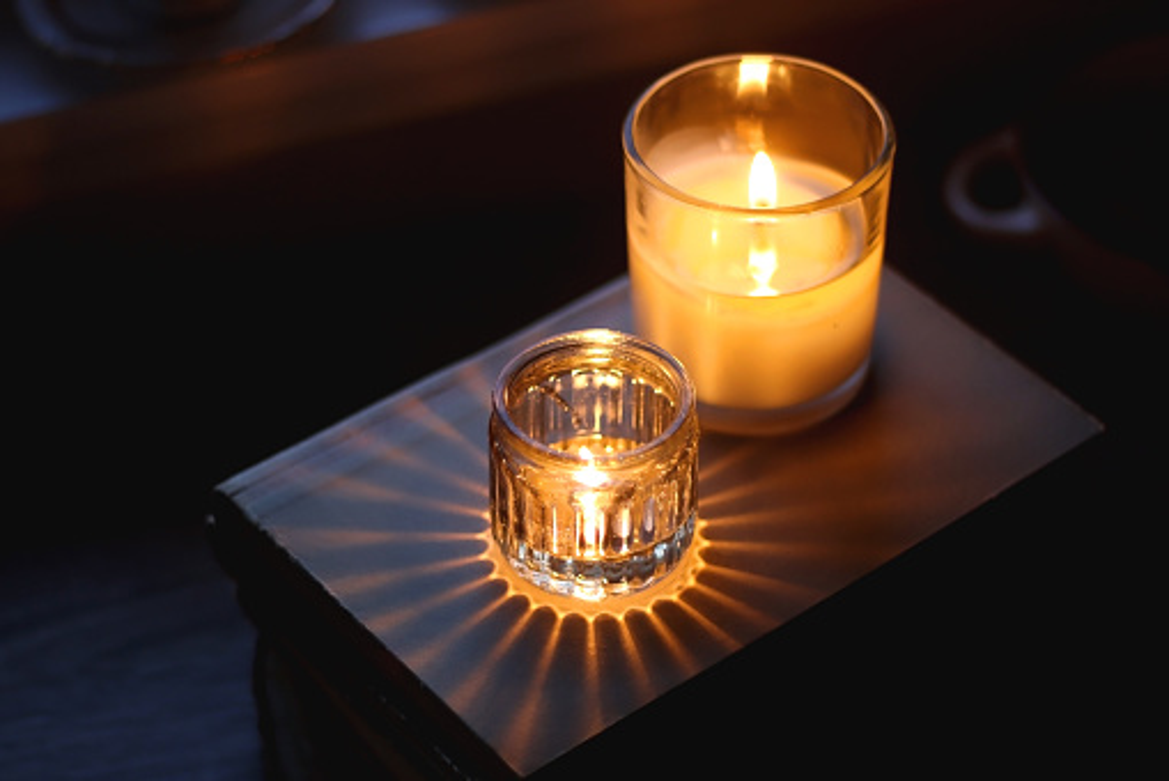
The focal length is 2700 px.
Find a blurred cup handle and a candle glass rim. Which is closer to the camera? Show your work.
Blurred cup handle: at (993, 191), depth ≈ 94.6 cm
Candle glass rim: at (759, 212), depth ≈ 72.8 cm
Depths: 72.8 < 94.6
Closer to the camera: candle glass rim
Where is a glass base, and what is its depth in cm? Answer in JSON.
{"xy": [602, 568], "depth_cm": 73.5}
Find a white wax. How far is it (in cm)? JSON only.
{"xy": [731, 295], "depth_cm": 74.9}
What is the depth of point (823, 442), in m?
0.79
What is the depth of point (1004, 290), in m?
0.93
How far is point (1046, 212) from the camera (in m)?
0.88
